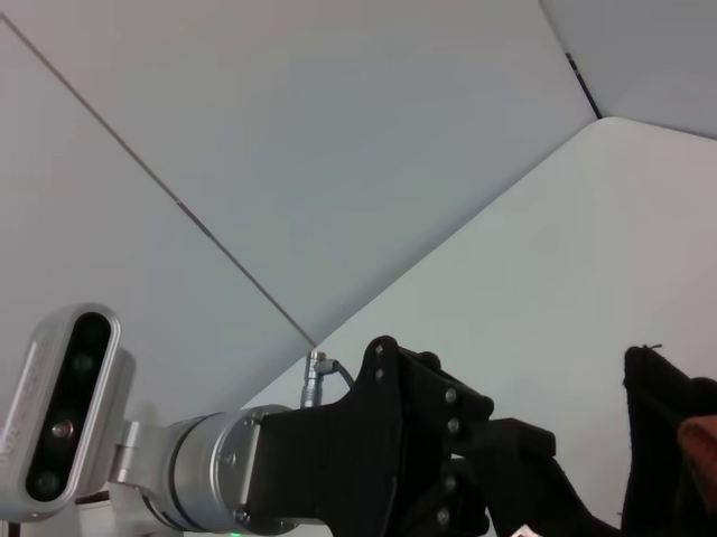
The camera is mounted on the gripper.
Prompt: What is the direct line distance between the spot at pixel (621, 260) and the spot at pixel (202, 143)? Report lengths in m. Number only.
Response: 0.385

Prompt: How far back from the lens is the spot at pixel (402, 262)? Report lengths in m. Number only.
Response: 0.750

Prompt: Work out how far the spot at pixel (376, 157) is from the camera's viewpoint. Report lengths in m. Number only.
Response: 0.692

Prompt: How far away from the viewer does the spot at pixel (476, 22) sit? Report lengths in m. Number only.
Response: 0.670

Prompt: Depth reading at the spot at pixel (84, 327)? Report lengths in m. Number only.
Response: 0.242

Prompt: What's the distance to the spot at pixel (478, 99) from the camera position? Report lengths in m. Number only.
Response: 0.703

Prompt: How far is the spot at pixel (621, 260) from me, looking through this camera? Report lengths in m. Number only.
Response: 0.565

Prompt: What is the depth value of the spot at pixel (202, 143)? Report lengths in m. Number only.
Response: 0.632

